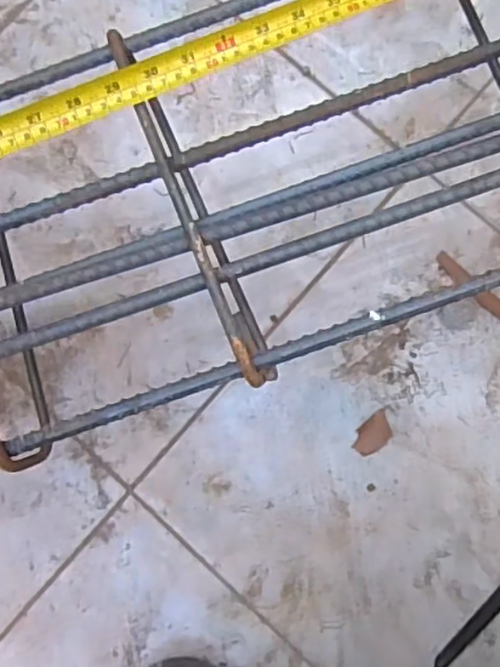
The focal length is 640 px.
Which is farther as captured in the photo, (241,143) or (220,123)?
(220,123)

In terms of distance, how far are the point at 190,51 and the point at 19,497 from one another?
43.3 cm

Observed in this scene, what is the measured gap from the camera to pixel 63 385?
614mm

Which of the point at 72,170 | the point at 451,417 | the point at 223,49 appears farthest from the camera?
the point at 72,170

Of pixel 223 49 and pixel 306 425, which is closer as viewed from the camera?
pixel 223 49

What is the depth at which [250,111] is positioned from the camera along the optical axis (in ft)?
1.964

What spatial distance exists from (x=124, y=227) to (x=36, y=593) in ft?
1.120

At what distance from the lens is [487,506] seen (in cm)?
56.2

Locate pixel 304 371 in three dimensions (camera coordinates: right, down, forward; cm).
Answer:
(5.2, 3.3, 58.5)

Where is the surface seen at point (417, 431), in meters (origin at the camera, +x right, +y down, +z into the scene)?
(0.152, 0.086, 0.571)

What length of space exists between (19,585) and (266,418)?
269 millimetres

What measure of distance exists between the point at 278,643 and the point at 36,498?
0.830 ft

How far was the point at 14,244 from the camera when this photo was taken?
62.6 cm

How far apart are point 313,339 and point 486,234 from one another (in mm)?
267

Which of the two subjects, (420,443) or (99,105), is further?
(420,443)

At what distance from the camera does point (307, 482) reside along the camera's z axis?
58.2cm

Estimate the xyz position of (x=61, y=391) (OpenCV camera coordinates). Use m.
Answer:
(-0.173, 0.051, 0.614)

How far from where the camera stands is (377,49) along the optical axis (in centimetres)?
58.2

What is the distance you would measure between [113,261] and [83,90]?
0.108 meters

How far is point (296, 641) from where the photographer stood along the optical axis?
1.905 ft

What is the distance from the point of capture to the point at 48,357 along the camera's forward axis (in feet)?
2.017

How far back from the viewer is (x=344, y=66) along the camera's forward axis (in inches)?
23.09

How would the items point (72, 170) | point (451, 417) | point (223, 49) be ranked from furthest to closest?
point (72, 170) > point (451, 417) > point (223, 49)
